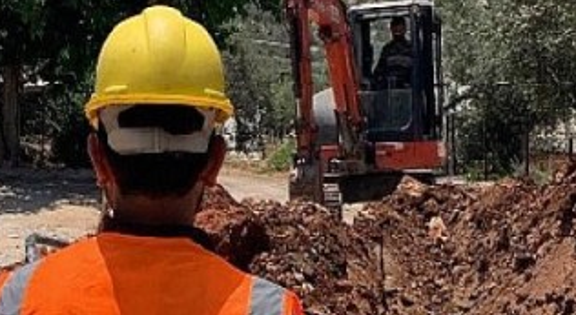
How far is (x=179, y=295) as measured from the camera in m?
2.15

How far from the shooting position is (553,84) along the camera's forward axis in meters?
16.7

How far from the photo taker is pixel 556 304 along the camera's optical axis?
947cm

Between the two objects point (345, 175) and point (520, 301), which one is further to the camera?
point (345, 175)

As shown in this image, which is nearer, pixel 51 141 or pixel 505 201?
pixel 505 201

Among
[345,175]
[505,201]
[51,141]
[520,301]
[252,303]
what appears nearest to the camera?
[252,303]

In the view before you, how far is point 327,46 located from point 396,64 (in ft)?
6.40

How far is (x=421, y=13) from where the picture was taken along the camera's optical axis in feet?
53.9

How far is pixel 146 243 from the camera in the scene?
2.20m

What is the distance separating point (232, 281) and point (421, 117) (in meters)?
14.6

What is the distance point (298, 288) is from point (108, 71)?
755 centimetres

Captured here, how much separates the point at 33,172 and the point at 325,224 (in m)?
9.14

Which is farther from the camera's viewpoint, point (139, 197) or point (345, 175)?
point (345, 175)

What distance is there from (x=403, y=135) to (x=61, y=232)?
14.6 feet

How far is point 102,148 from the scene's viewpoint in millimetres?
2285

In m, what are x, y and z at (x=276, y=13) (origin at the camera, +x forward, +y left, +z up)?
(20.83, 0.18, 2.26)

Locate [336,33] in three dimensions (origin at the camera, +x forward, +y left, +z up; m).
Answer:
(15.27, -0.56, 1.43)

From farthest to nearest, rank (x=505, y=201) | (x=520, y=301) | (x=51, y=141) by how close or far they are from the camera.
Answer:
(x=51, y=141) > (x=505, y=201) > (x=520, y=301)

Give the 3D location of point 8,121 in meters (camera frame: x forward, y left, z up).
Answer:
(20.37, 4.28, 0.55)

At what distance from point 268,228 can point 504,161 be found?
527 inches

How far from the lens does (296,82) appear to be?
50.5 feet

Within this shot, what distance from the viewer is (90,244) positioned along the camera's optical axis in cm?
224

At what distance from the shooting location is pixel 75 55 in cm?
1812
